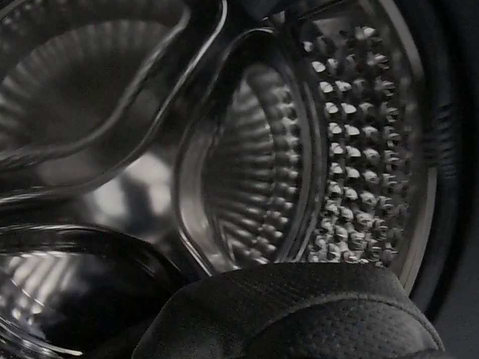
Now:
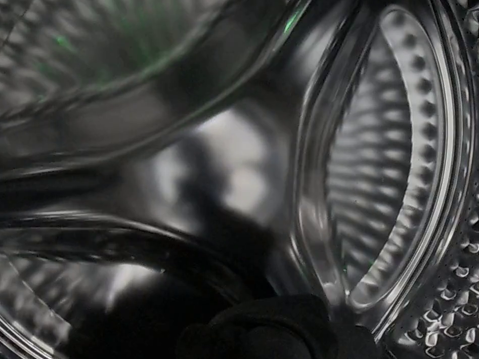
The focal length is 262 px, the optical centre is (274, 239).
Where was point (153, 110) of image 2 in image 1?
[94, 154]
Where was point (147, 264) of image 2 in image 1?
[93, 253]
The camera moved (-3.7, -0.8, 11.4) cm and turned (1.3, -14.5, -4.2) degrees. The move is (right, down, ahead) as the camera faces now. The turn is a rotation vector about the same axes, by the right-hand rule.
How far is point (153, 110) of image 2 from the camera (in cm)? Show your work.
Same point in image 1: (94, 154)
Lens distortion: too large to triangulate
Depth ~ 12.8 cm
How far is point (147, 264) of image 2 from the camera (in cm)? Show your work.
Same point in image 1: (93, 253)
Lens distortion: too large to triangulate
Depth ~ 17.4 cm
